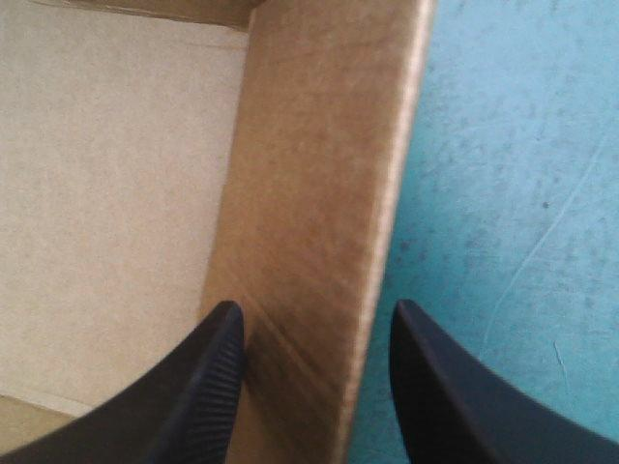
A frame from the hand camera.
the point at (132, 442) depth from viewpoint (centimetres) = 6.4
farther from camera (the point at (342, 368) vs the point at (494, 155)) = point at (494, 155)
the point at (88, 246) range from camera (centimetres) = 21.3
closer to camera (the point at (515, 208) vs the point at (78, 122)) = point at (515, 208)
